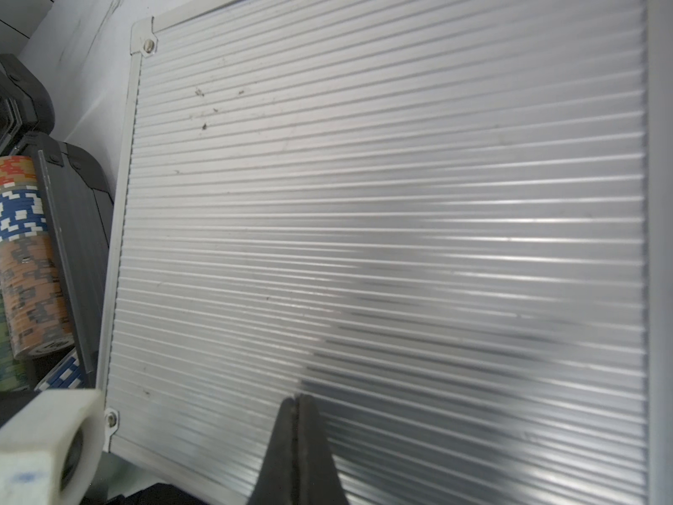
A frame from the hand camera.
* **the point at column 537, row 179 / the point at column 123, row 370 distance (cm):** 17.4
* **the point at column 537, row 179 camera range (cm):** 8.6
* **the point at column 186, row 77 distance from lens (cm):** 12.4
